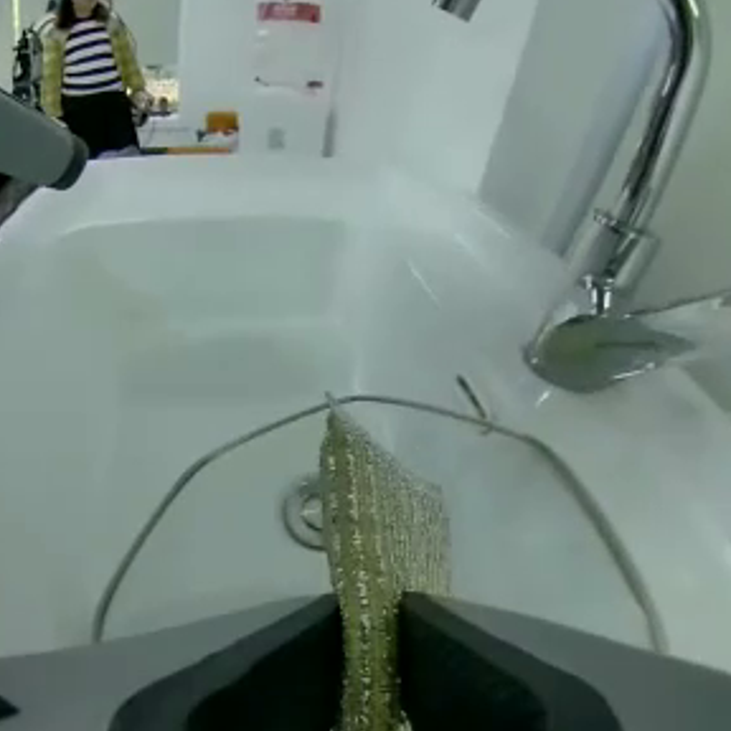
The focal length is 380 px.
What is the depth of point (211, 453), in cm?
32.5
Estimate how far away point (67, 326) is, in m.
0.32
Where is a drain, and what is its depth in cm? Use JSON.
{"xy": [300, 503], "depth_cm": 31.3}
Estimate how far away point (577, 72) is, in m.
0.30
